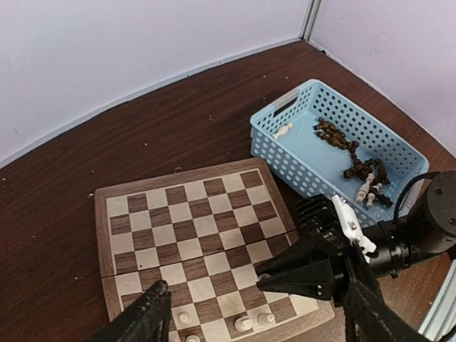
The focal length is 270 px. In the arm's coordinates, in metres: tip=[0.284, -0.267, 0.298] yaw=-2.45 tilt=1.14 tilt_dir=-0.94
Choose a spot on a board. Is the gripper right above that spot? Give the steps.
Board: at (196, 229)
Where the gripper would land: (228, 332)
Error right in the image ≈ -0.054 m
Error up in the image ≈ 0.140 m
Image right, in the arm's axes = (cos(yaw), sin(yaw)) = (cos(-2.45), sin(-2.45)) = (-0.770, -0.638)
Image up, in the arm's axes = (-sin(yaw), cos(yaw)) = (0.638, -0.770)
Move = error right × image right + error up × image up = -0.054 × (-0.770, -0.638) + 0.140 × (0.638, -0.770) = (0.131, -0.073) m
Target = tip + move = (0.284, -0.267) + (0.131, -0.073) = (0.415, -0.340) m
Length of the move = √(0.131² + (-0.073)²) = 0.150 m
Lined up (within 0.02 m)? 0.150 ≥ 0.02, so no
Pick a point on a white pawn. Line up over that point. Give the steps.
White pawn: at (244, 323)
Where the gripper would land: (228, 332)
Error right in the image ≈ 0.019 m
Error up in the image ≈ 0.012 m
Image right, in the arm's axes = (cos(yaw), sin(yaw)) = (cos(-2.45), sin(-2.45)) = (-0.770, -0.638)
Image up, in the arm's axes = (-sin(yaw), cos(yaw)) = (0.638, -0.770)
Move = error right × image right + error up × image up = 0.019 × (-0.770, -0.638) + 0.012 × (0.638, -0.770) = (-0.007, -0.021) m
Target = tip + move = (0.284, -0.267) + (-0.007, -0.021) = (0.277, -0.288) m
Length of the move = √((-0.007)² + (-0.021)²) = 0.022 m
Lined up to begin with (within 0.02 m)? 0.022 ≥ 0.02, so no
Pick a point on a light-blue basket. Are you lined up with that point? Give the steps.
Light-blue basket: at (300, 168)
Where the gripper would land: (228, 332)
Error right in the image ≈ 0.094 m
Error up in the image ≈ 0.235 m
Image right, in the arm's axes = (cos(yaw), sin(yaw)) = (cos(-2.45), sin(-2.45)) = (-0.770, -0.638)
Image up, in the arm's axes = (-sin(yaw), cos(yaw)) = (0.638, -0.770)
Move = error right × image right + error up × image up = 0.094 × (-0.770, -0.638) + 0.235 × (0.638, -0.770) = (0.078, -0.241) m
Target = tip + move = (0.284, -0.267) + (0.078, -0.241) = (0.362, -0.508) m
Length of the move = √(0.078² + (-0.241)²) = 0.253 m
Lined up (within 0.02 m)? 0.253 ≥ 0.02, so no
